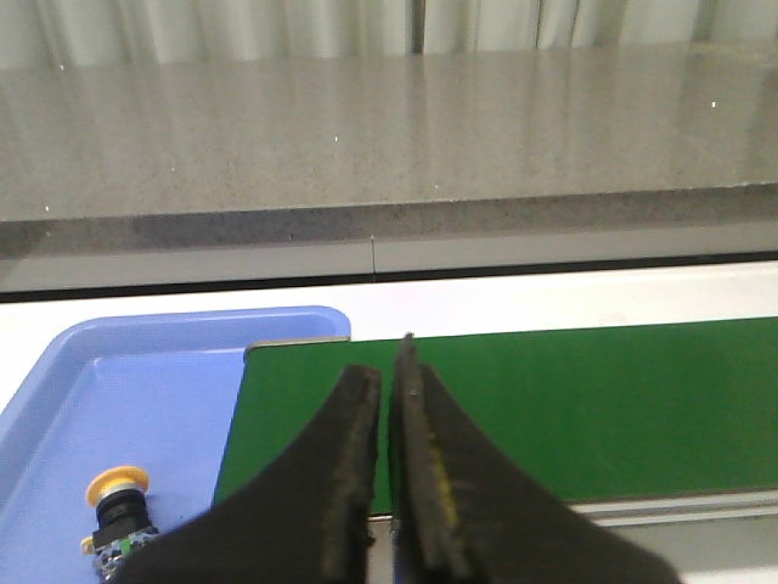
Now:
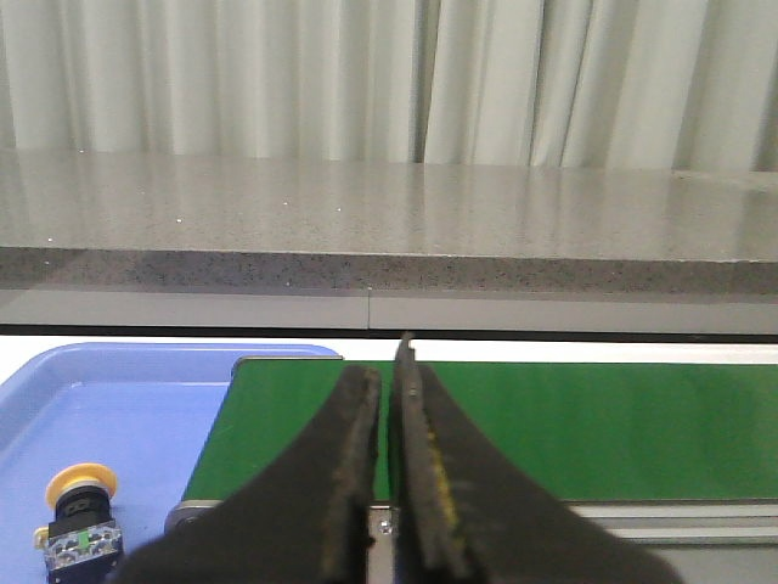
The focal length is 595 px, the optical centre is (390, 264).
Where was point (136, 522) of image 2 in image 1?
[175, 513]
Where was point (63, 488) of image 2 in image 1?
[102, 492]
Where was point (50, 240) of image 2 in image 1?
[47, 209]
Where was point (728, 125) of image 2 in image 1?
out of view
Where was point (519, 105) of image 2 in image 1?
out of view
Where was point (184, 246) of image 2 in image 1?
[181, 207]
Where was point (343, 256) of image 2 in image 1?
[342, 207]
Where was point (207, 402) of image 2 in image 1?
[227, 374]
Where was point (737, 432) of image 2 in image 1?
[728, 408]
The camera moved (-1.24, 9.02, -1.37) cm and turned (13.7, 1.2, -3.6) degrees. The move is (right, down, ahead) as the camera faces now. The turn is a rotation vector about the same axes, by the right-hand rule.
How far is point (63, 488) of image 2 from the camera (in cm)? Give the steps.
Same point in image 1: (102, 492)
Lens distortion: small
With the camera's turn undone = (102, 492) rotated by (-13.7, -1.2, 3.6) degrees = (26, 656)
Parallax in y = 656 - 488 = 168 px
Pixels from centre = 656 - 264 = 392 px
Depth = (focal length * move down - pixels from centre * move ahead) / parallax = (595 * 9.02 - 392 * (-1.37)) / 168 = (5366.9 - (-537.04)) / 168 = 5903.94 / 168 = 35.1 cm
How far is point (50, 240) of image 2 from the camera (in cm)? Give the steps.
Same point in image 1: (47, 209)
Lens distortion: small
With the camera's turn undone = (47, 209) rotated by (-13.7, -1.2, 3.6) degrees = (29, 330)
Parallax in y = 330 - 240 = 90 px
Pixels from centre = 330 - 264 = 66 px
Depth = (focal length * move down - pixels from centre * move ahead) / parallax = (595 * 9.02 - 66 * (-1.37)) / 90 = (5366.9 - (-90.42)) / 90 = 5457.32 / 90 = 60.6 cm
